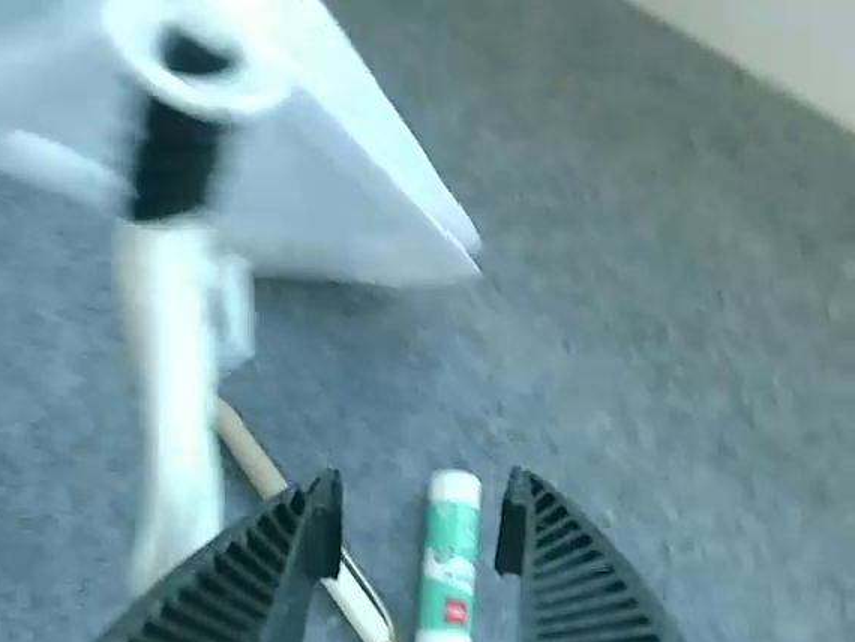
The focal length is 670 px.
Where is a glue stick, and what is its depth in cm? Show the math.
Pixel: (447, 584)
Edges: (419, 584), (474, 587)
Span in pixels = √((474 − 419)² + (587 − 584)²) = 55 px
Physical span ≈ 2.0 cm
Distance from the camera = focal length × physical span / span in pixels = 670 × 2.0 / 55 = 24.4 cm
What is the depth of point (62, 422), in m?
0.288
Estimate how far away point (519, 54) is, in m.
0.424
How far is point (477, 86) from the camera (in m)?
0.407
